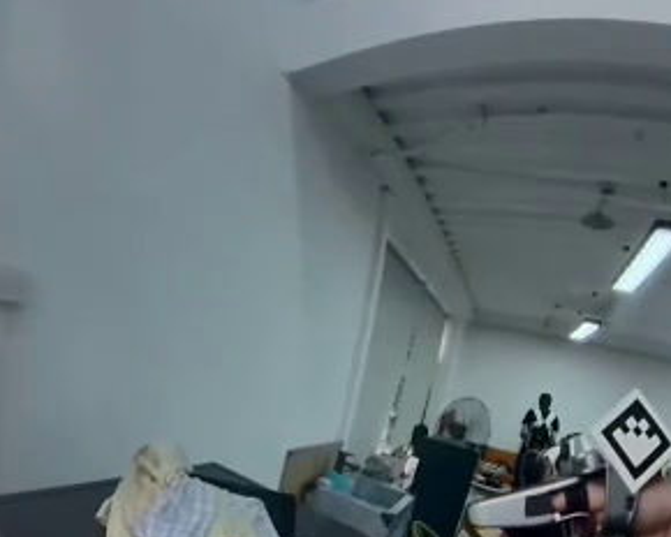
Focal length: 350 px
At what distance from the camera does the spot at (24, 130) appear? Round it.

2 feet

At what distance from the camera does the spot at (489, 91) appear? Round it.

6 feet

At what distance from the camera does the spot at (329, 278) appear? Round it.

6 feet

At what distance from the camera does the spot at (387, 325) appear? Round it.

11 feet

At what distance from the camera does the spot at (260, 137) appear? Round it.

5 feet

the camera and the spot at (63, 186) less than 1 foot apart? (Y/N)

N

